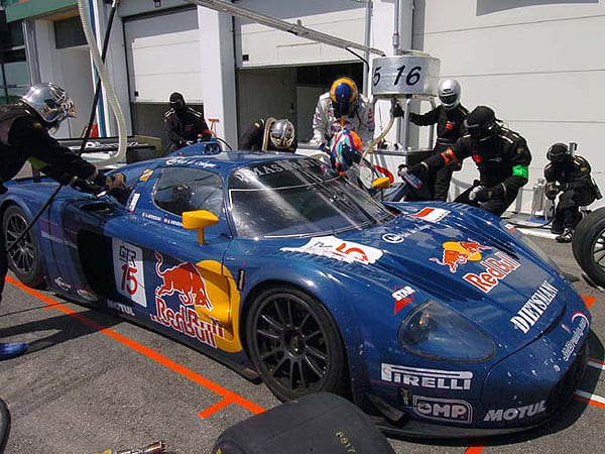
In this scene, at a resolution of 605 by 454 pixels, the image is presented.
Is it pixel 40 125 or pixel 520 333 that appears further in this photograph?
pixel 40 125

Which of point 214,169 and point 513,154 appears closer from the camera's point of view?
point 214,169

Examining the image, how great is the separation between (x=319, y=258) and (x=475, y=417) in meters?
1.00

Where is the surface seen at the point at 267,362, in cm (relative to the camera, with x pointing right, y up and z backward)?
(-18, -72, -264)

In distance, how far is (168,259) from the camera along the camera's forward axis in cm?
306

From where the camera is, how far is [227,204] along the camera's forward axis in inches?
121

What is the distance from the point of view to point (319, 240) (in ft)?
9.24

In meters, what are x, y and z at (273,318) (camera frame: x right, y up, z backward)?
(-0.15, -0.47, -2.58)

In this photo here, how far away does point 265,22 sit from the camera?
516 centimetres

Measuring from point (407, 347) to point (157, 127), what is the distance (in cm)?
1486

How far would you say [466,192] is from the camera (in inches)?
217

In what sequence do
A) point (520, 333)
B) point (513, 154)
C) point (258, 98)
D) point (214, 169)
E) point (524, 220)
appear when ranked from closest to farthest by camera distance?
1. point (520, 333)
2. point (214, 169)
3. point (513, 154)
4. point (524, 220)
5. point (258, 98)

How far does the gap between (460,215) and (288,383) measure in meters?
1.90

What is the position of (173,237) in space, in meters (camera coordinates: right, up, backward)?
(-0.80, -0.07, -3.10)

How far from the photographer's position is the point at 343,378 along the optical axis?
2.30 meters

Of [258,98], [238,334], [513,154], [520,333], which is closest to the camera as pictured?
[520,333]

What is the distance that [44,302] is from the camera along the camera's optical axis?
421 centimetres

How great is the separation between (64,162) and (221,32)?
8.26 metres

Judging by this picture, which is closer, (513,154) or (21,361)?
(21,361)

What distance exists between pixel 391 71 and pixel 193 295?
463cm

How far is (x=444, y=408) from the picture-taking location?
215cm

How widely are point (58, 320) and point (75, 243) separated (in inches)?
24.7

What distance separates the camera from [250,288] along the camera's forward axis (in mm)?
2607
